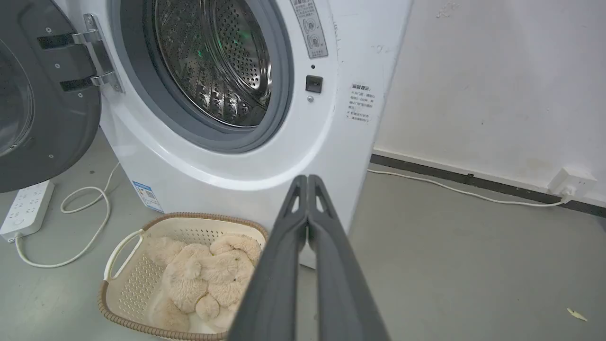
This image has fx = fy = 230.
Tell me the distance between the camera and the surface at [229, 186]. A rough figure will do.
517mm
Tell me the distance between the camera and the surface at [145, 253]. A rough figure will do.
532mm
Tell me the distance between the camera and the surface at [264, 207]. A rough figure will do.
512mm
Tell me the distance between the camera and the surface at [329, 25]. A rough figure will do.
283mm
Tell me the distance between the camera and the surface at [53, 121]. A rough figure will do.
439mm
